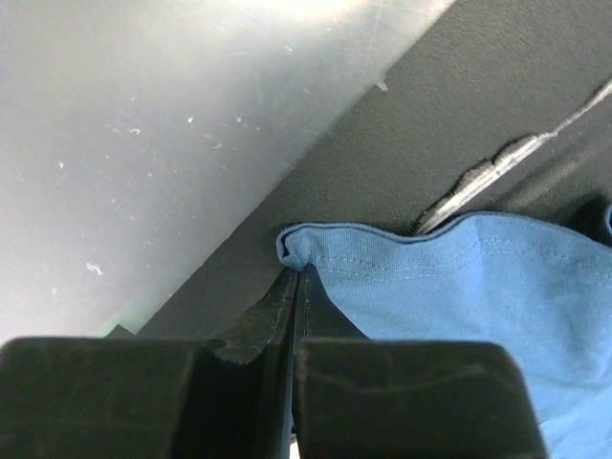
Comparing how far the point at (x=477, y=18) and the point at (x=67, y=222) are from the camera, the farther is the point at (x=67, y=222).
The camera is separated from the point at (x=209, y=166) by 0.129 m.
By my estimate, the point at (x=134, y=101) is 0.117 m from the camera.
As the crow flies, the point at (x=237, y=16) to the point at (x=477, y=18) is 0.068 m.
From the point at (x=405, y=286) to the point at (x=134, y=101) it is 0.118 m.
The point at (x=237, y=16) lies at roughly 0.105 m from the camera.
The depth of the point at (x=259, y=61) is 0.111 m.
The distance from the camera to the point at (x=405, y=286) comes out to 0.152 m.
